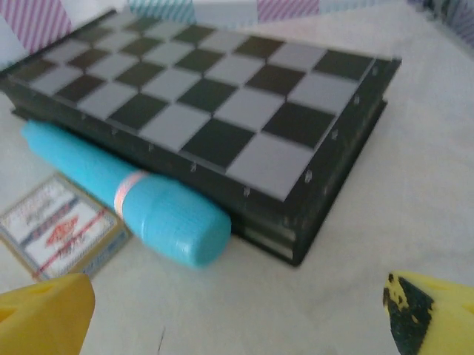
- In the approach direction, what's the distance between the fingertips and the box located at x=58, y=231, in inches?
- 3.6 inches.
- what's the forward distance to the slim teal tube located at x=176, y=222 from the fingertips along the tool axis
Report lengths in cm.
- 6.7 centimeters.
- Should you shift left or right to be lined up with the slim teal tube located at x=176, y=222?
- Left.
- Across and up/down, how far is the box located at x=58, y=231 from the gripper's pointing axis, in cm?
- Left 12.0 centimeters, then down 4.5 centimeters.
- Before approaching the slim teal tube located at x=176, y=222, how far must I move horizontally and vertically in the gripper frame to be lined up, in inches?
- Left 1.3 inches, then down 0.8 inches.
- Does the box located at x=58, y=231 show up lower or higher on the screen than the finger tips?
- Higher.
